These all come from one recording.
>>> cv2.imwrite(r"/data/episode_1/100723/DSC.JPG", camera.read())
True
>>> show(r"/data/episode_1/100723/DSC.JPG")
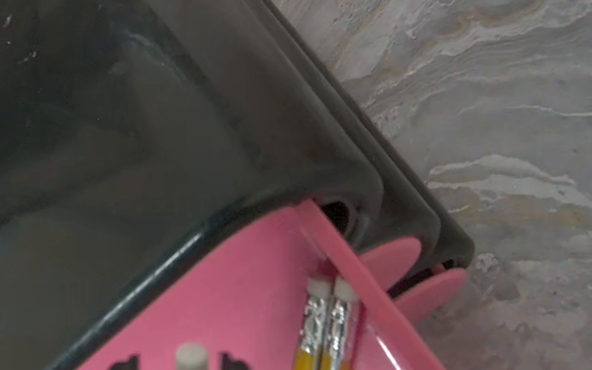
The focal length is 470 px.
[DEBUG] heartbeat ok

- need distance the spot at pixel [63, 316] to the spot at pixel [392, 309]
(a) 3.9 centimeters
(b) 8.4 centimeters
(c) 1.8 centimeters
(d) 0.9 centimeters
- b
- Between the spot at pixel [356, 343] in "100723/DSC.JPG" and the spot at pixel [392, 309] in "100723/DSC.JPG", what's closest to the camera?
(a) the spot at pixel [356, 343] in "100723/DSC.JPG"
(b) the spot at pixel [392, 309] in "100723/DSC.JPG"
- b
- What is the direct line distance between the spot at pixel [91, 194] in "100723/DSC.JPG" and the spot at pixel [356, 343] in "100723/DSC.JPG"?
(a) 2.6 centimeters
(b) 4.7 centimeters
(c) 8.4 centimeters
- c
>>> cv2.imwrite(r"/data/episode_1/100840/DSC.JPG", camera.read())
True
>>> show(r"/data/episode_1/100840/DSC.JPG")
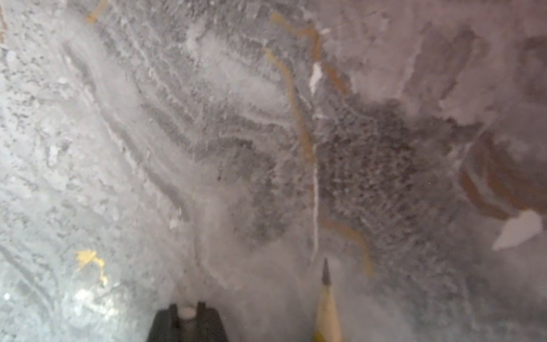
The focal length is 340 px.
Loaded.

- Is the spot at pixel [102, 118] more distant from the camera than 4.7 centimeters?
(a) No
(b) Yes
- b
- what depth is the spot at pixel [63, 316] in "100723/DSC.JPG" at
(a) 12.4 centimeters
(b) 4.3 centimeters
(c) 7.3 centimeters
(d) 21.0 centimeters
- a
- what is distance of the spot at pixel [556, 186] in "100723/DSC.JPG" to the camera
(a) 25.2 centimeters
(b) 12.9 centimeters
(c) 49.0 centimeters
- a
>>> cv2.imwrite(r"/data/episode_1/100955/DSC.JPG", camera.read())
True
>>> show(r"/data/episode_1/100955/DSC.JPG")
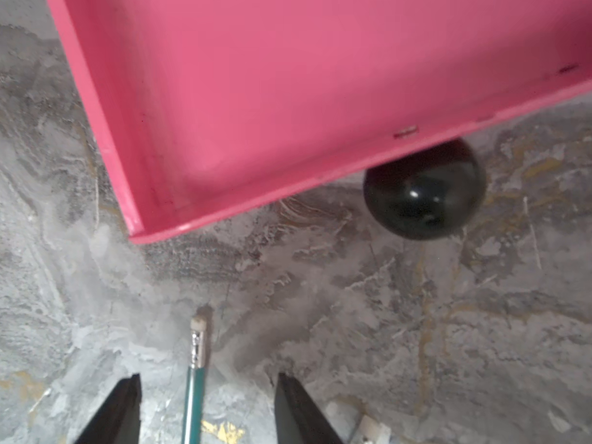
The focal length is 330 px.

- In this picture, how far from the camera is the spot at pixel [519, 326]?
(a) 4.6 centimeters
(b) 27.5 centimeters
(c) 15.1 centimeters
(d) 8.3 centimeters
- c
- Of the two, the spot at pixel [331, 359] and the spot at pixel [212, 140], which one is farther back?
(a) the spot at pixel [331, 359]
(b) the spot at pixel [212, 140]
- a
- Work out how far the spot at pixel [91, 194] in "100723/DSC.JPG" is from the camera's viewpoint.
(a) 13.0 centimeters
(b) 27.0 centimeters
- a
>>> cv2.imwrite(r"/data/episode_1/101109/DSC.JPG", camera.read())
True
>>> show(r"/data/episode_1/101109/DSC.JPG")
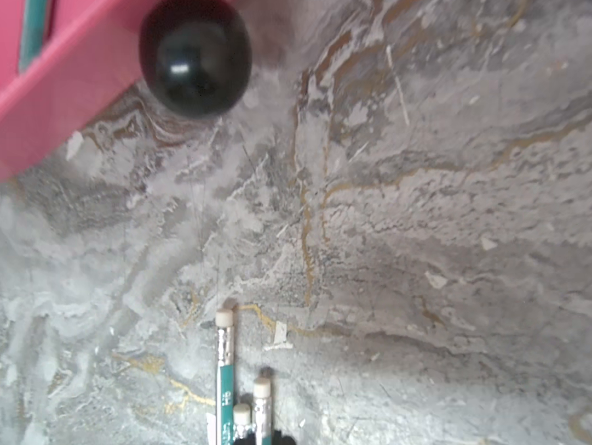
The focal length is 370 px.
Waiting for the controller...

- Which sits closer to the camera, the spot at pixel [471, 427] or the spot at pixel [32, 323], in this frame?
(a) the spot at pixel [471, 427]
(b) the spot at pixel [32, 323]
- a
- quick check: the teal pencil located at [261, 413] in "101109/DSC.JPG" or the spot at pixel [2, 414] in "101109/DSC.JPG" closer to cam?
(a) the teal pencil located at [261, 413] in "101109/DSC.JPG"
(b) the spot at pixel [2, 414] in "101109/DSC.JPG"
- a
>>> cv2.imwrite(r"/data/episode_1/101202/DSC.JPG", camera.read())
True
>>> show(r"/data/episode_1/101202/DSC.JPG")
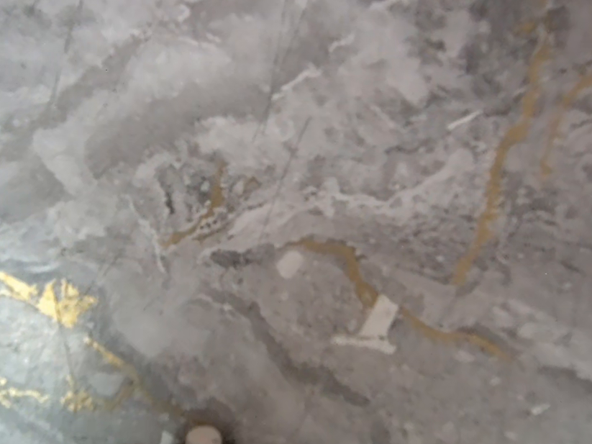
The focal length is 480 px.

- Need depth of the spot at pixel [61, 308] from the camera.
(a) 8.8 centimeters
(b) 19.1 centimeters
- a
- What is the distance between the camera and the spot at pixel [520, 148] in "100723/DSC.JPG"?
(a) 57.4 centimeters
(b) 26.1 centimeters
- b
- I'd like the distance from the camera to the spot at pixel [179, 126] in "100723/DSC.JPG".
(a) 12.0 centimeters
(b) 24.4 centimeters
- a
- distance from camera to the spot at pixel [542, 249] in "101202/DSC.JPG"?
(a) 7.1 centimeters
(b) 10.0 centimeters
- b
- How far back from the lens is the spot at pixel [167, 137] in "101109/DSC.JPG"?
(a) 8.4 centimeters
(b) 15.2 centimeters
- b
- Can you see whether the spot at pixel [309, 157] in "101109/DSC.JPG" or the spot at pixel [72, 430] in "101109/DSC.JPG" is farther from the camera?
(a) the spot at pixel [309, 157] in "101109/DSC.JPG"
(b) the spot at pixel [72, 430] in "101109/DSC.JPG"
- b
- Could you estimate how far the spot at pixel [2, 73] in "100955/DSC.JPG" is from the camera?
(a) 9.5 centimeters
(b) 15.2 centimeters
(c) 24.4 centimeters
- b
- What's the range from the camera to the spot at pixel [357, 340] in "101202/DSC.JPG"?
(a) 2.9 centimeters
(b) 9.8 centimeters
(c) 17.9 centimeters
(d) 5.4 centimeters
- b
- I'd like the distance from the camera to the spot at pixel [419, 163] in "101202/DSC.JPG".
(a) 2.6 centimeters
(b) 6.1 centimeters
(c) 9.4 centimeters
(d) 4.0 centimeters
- c
